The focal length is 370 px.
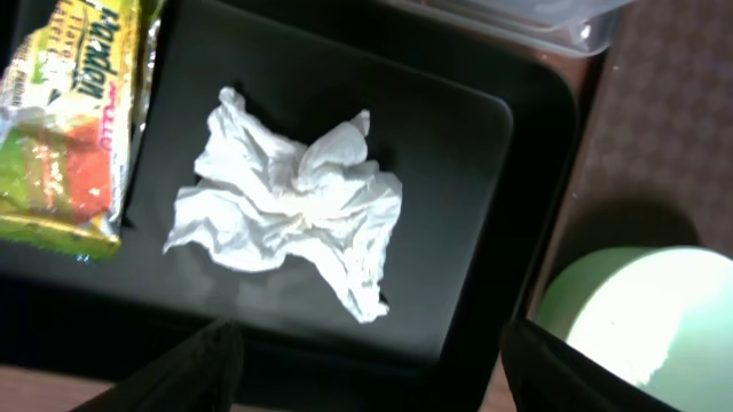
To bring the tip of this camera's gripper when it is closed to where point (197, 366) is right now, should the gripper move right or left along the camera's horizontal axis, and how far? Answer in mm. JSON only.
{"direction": "left", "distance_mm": 34}

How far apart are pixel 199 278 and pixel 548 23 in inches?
9.07

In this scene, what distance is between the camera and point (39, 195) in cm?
16.4

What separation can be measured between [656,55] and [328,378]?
0.865 feet

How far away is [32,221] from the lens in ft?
0.530

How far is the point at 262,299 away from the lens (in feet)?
0.661

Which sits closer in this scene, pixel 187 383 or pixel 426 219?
pixel 187 383

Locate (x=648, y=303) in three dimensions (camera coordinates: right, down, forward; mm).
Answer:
(174, 60, 228)

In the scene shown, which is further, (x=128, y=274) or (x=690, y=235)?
(x=690, y=235)

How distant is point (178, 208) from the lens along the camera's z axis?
0.542ft

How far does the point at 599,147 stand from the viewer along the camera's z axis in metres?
0.215

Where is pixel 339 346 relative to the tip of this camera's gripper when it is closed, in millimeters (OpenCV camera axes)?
(-16, 45, 116)

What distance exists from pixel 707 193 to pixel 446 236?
17.0cm

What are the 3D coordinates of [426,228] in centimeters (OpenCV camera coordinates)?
(3.2, 1.2, 20.8)

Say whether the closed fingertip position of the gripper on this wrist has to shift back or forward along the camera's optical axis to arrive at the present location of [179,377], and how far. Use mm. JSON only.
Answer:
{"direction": "back", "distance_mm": 27}

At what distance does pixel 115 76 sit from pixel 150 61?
0.017 meters

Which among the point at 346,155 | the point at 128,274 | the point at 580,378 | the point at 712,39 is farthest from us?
the point at 712,39

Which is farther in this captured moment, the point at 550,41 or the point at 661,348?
the point at 661,348

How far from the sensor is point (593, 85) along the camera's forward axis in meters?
0.210

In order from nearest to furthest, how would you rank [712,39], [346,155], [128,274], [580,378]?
1. [580,378]
2. [346,155]
3. [128,274]
4. [712,39]

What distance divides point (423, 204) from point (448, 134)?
0.040 meters

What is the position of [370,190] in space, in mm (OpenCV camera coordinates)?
(1, -8, 174)

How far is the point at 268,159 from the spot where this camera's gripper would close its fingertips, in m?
0.106

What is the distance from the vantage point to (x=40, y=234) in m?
0.161

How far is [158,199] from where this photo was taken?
188 mm

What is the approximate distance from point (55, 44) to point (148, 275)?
0.374 feet

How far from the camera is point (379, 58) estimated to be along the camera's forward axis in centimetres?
19.3
